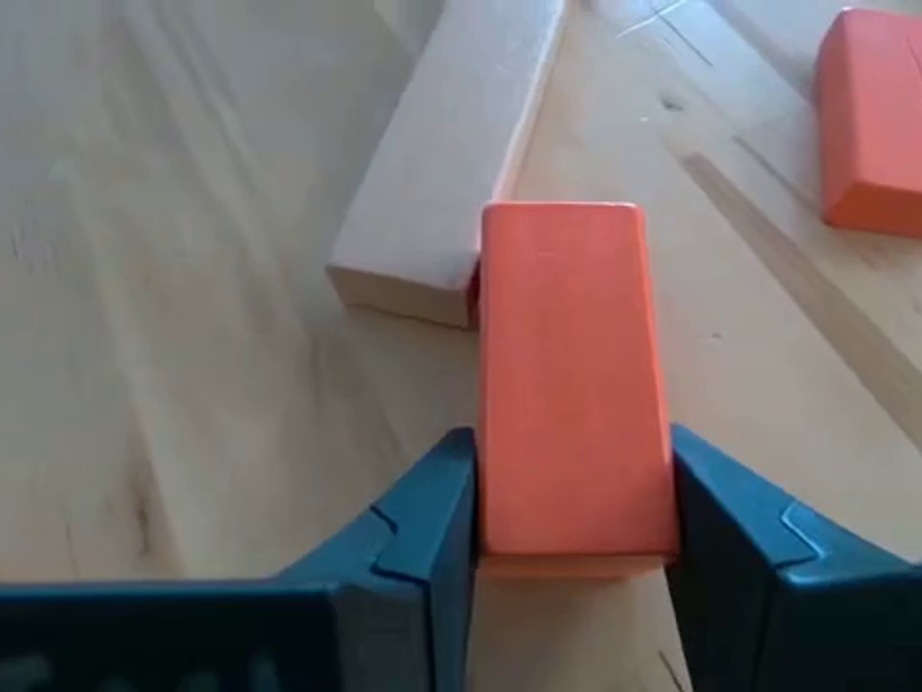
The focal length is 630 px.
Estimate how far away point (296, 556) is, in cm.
11.4
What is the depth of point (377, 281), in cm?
12.8
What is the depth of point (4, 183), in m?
0.152
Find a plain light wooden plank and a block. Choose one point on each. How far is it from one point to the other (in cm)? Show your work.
Plain light wooden plank: at (442, 166), depth ≈ 13.9 cm
Block: at (903, 175), depth ≈ 13.8 cm
Offset in the image plane ≈ 10.3 cm
Depth offset = 13.9 − 13.8 = 0.1 cm
Total distance = √(offset in the image plane² + depth offset²) = √(10.3² + 0.1²) = 10.3 cm
